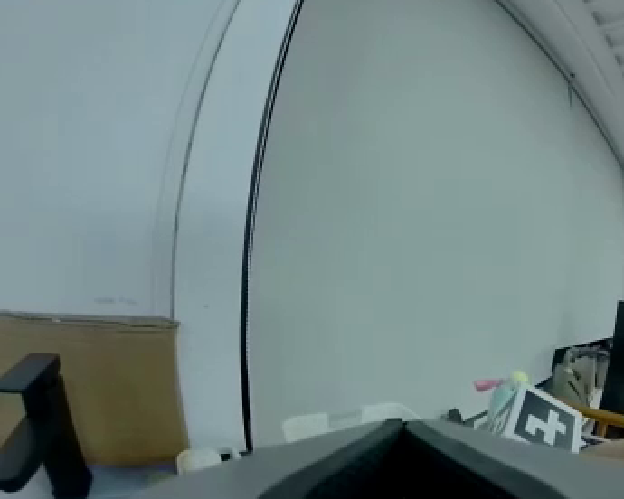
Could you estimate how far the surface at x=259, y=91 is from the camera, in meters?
0.438 m
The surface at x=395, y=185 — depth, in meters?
0.767 m
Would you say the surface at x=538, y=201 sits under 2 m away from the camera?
yes
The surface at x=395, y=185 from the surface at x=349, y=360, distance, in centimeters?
51.9 cm
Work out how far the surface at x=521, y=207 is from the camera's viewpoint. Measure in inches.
39.3 in
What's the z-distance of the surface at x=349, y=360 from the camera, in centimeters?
70.3 cm
